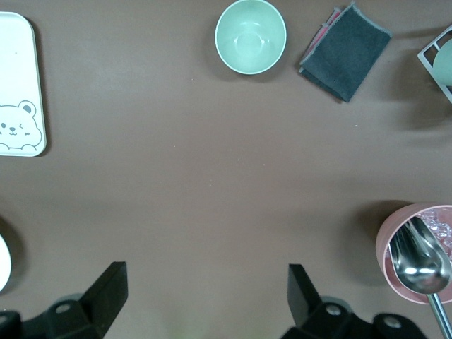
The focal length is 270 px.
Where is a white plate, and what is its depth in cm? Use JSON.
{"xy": [22, 132], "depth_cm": 54.7}
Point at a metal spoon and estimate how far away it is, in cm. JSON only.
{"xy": [422, 266], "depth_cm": 51.2}
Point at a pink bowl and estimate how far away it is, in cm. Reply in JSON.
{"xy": [396, 220], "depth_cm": 49.6}
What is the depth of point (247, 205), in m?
0.567
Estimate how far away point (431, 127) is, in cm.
52.4
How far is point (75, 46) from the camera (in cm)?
51.3
